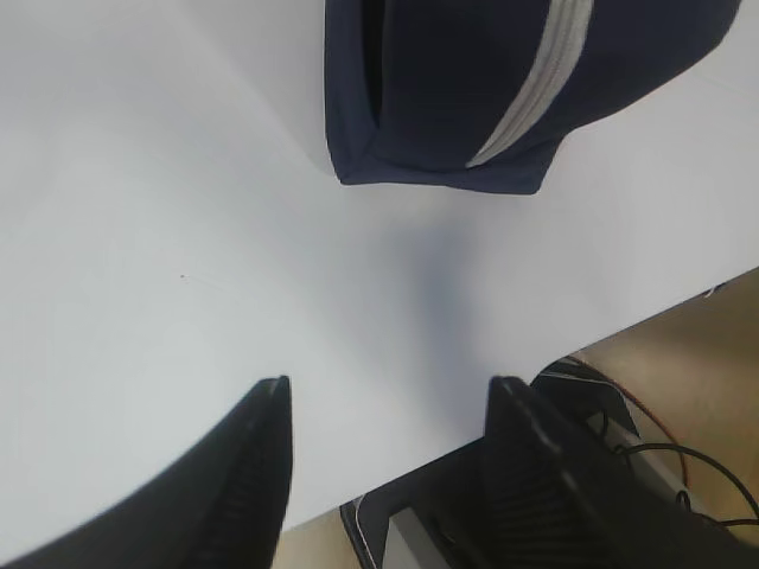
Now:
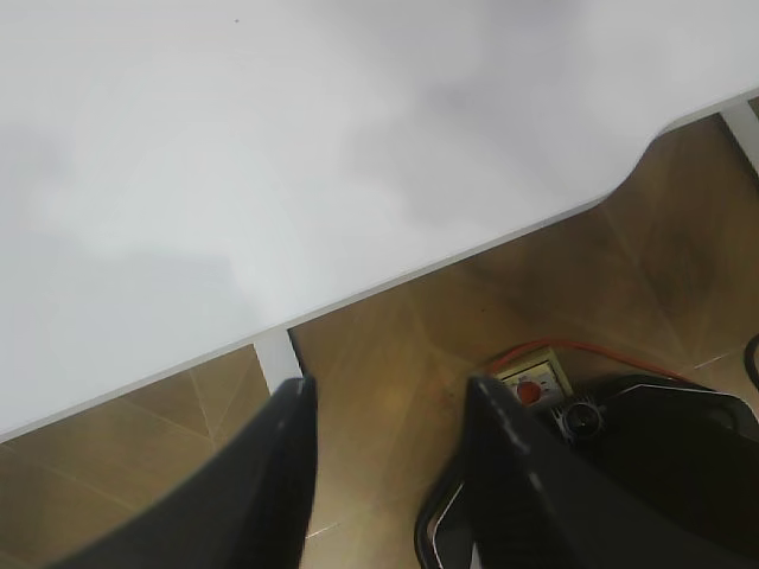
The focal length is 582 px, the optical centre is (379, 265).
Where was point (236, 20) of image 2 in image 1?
[176, 269]
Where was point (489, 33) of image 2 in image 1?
[405, 281]
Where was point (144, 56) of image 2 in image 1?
[89, 309]
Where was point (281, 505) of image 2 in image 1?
on the gripper
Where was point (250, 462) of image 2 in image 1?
on the gripper
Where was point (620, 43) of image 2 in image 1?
[513, 291]
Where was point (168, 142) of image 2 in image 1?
[122, 395]
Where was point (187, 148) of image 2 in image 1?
[141, 400]
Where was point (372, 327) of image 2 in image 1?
hidden
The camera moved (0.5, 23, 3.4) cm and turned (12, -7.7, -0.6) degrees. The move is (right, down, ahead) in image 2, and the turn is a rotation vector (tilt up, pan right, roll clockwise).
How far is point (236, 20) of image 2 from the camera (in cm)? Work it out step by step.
Match in image 1: (176, 269)
Lens distortion: small
Corrected for the turn = (176, 269) rotated by (-12, 7.7, 0.6) degrees = (256, 389)
Disparity in y = 389 - 20 = 369 px
Pixels from centre = 389 - 265 = 124 px
Depth = (focal length * move down - pixels from centre * move ahead) / disparity = (582 * 23 - 124 * 3.4) / 369 = (13386 - 421.6) / 369 = 12964.4 / 369 = 35.1 cm
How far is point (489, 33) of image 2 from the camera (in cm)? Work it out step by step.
Match in image 1: (405, 281)
Lens distortion: small
Corrected for the turn = (405, 281) rotated by (-12, 7.7, 0.6) degrees = (486, 408)
Disparity in y = 408 - 33 = 375 px
Pixels from centre = 408 - 265 = 143 px
Depth = (focal length * move down - pixels from centre * move ahead) / disparity = (582 * 23 - 143 * 3.4) / 375 = (13386 - 486.2) / 375 = 12899.8 / 375 = 34.4 cm
